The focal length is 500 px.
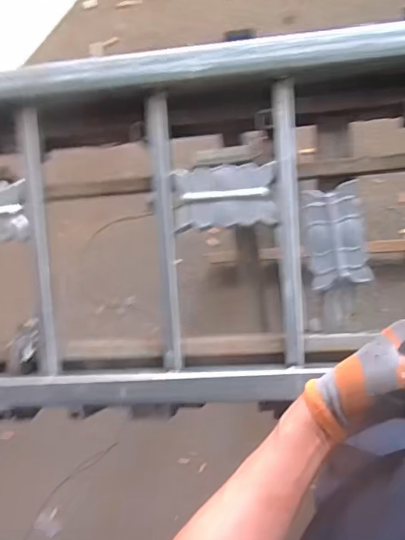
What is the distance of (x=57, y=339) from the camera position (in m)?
0.737

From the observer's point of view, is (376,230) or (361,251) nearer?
(361,251)

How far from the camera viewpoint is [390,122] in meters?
0.681

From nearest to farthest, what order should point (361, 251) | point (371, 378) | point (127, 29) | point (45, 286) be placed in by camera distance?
point (371, 378) < point (361, 251) < point (45, 286) < point (127, 29)

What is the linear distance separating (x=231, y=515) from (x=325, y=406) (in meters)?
0.120

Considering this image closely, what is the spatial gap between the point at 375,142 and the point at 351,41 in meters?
0.140

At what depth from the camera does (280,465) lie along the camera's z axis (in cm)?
40.6

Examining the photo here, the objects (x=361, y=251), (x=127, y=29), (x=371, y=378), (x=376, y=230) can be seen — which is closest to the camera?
(x=371, y=378)

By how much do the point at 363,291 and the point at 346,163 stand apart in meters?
0.783

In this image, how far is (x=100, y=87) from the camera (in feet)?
2.317

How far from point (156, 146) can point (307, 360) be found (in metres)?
0.342

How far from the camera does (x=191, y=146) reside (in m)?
0.769

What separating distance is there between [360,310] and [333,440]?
3.373 feet

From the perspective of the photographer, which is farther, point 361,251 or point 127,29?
point 127,29

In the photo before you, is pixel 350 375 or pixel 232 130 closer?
pixel 350 375

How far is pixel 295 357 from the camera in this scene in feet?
2.052

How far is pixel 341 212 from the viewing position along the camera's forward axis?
2.107ft

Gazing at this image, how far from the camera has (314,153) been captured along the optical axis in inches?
26.39

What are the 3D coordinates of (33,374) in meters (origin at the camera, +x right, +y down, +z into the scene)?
(-0.236, 0.153, 0.732)

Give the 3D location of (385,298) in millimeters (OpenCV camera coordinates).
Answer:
(530, 83, 1370)

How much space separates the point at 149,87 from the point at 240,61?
123 millimetres

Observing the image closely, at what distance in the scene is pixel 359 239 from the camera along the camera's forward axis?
0.639 m

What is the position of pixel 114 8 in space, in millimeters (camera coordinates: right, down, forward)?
(-267, -836, 1777)
